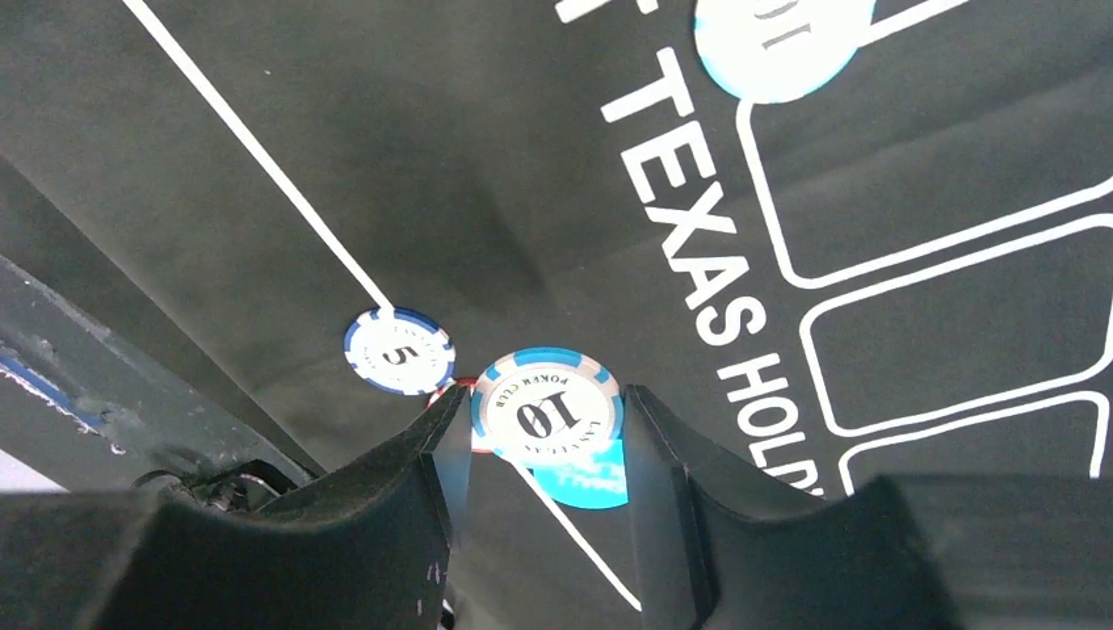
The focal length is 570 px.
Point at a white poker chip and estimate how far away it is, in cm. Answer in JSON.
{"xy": [399, 351], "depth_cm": 20.6}
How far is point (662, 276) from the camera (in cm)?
18.2
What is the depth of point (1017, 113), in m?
0.145
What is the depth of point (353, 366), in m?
0.212
